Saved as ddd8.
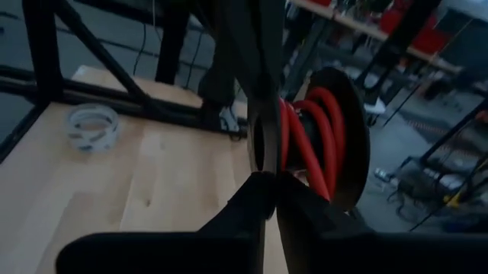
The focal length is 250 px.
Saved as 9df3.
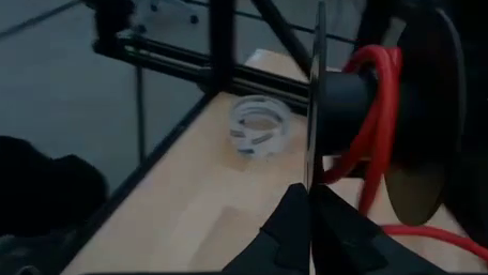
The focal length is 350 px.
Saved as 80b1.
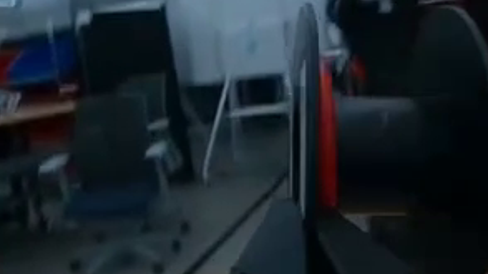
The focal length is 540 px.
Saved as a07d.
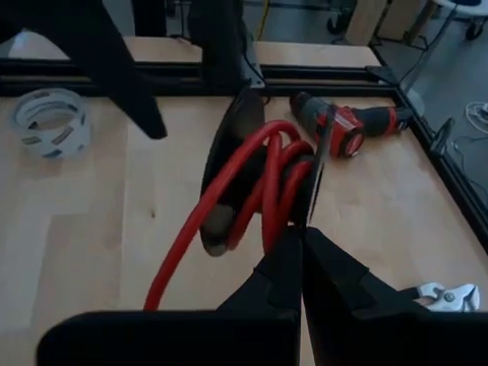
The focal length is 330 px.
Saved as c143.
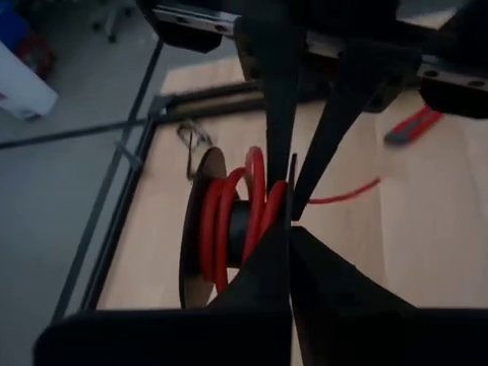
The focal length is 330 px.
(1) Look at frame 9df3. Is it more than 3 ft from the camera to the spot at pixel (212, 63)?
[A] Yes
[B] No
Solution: B
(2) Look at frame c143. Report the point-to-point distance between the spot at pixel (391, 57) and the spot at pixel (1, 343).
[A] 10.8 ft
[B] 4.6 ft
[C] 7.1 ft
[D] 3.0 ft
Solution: C
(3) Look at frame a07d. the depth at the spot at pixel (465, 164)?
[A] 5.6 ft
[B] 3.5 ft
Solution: A
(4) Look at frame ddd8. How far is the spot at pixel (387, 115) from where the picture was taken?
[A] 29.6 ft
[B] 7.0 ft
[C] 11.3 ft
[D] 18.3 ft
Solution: C
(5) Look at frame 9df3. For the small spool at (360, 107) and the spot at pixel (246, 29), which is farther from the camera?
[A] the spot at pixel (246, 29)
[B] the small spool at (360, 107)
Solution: A
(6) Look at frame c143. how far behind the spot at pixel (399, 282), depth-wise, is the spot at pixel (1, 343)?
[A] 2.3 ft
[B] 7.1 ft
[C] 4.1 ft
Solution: C
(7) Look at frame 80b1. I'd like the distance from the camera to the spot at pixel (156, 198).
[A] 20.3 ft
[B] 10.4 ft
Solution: B
